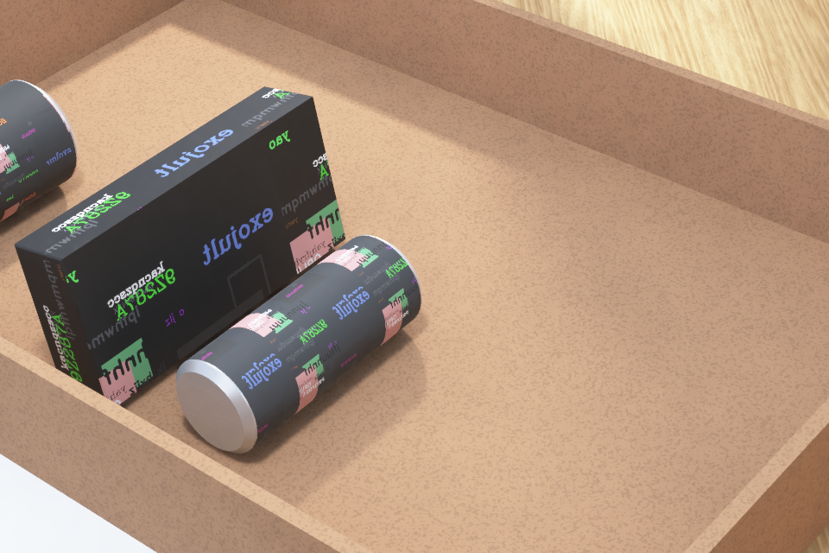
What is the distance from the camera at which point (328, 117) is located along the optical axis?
114.0cm

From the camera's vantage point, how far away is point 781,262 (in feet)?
3.311

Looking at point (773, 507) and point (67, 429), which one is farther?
point (67, 429)

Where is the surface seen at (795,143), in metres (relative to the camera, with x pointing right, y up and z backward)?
(0.207, 0.072, -1.000)

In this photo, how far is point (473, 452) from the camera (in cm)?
89.7

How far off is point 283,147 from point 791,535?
337mm

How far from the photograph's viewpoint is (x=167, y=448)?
0.800 m

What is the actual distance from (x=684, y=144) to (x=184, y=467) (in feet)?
1.293

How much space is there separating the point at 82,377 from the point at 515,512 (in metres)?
0.228

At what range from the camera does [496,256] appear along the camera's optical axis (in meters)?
1.022

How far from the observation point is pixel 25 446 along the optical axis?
88.8 cm

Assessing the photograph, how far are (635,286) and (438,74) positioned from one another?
9.17 inches

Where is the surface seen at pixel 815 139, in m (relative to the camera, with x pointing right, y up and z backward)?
(0.216, 0.074, -0.990)

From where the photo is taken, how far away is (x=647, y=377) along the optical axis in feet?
3.074

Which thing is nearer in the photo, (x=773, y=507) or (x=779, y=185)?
(x=773, y=507)

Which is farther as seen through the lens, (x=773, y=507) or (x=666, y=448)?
(x=666, y=448)

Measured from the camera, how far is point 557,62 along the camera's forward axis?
1.085 meters
